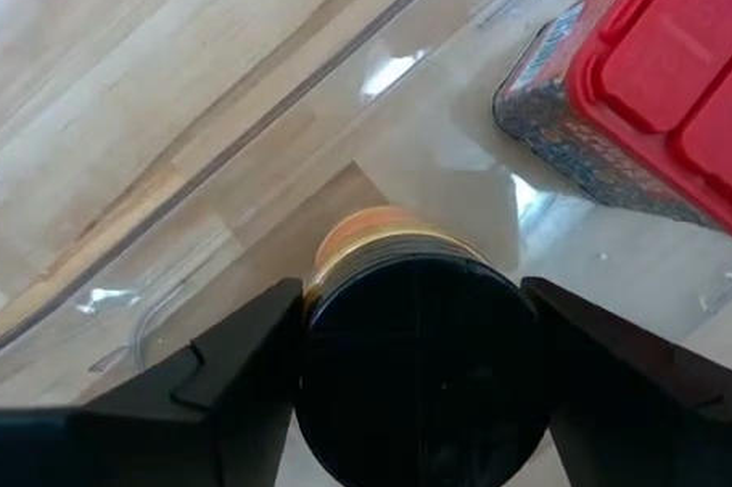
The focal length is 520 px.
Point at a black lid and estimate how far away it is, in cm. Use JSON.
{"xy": [422, 402], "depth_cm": 8.4}
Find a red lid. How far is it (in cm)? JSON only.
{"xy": [723, 81], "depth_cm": 11.0}
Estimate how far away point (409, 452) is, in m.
0.084
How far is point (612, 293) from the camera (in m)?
0.201
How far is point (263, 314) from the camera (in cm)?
8.6
